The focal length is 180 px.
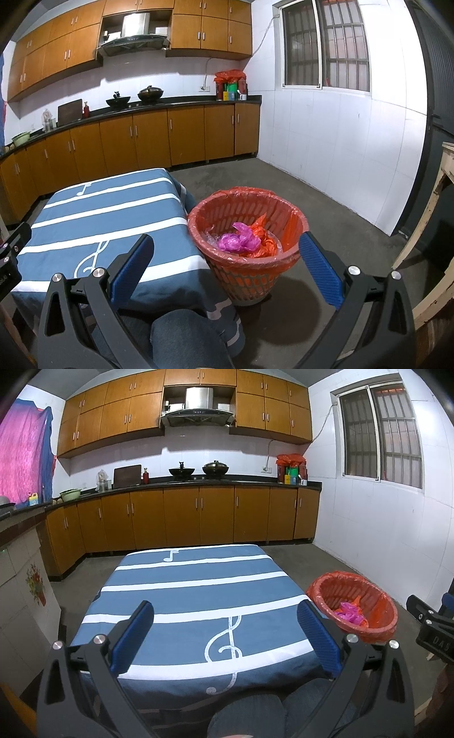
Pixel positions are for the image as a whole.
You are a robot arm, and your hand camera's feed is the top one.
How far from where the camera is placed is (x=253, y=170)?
1.989m

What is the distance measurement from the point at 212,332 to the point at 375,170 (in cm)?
139.8

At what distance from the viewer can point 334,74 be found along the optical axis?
122.4cm

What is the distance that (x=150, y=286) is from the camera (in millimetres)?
236

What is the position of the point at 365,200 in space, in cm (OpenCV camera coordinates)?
(111.0, 12.5, 107.1)

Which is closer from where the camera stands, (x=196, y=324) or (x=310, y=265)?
(x=310, y=265)

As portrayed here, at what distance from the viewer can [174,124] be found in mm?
1743

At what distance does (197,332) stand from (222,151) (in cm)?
204.0

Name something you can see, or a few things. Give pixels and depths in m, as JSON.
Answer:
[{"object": "floor", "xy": [326, 214], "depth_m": 1.188}, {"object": "glossy crinkled liner", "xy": [292, 224], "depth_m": 0.428}, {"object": "red-lined basket", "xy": [246, 277], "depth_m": 0.316}]

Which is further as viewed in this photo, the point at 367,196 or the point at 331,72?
the point at 331,72

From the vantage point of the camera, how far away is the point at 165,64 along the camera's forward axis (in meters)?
1.833

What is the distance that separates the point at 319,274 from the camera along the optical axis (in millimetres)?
78

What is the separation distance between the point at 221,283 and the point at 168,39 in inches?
90.44

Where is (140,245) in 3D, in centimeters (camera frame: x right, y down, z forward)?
(-5.3, 3.8, 9.5)

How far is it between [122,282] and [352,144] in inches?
60.19

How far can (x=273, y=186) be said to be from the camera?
1.646m

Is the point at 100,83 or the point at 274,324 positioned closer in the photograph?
the point at 274,324

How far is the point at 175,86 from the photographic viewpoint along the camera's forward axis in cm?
202.3
